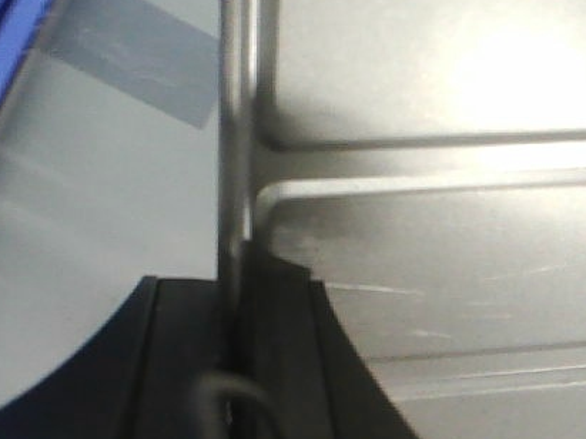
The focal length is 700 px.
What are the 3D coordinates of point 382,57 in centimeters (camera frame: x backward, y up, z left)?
(-11.5, 2.6, -1.5)

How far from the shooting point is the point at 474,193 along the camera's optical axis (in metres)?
0.131

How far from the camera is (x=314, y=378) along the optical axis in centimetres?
8.0

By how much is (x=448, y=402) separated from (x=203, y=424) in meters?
0.087

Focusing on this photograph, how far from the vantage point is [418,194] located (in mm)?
127

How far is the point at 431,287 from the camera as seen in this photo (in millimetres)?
137

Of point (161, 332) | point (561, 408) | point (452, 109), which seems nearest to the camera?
point (161, 332)

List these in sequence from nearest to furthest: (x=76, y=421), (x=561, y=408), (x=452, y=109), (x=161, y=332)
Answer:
1. (x=76, y=421)
2. (x=161, y=332)
3. (x=452, y=109)
4. (x=561, y=408)

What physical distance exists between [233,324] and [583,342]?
8.8cm

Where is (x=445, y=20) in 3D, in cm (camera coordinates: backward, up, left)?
(-11.7, 3.3, -2.5)

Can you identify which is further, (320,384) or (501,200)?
(501,200)

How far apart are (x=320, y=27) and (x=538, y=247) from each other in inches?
2.46

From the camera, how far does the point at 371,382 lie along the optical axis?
81 mm

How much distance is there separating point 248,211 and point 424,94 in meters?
0.036

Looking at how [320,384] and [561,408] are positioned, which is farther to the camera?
[561,408]

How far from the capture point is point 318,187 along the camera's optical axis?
0.117 m

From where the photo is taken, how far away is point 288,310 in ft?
0.303

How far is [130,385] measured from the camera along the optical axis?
0.076 metres

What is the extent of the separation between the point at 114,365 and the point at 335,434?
0.026 metres

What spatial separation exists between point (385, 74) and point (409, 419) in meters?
0.073

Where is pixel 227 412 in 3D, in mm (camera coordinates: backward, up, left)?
(-89, -24, 8)

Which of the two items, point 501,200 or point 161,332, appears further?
point 501,200

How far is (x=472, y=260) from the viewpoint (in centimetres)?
13.8
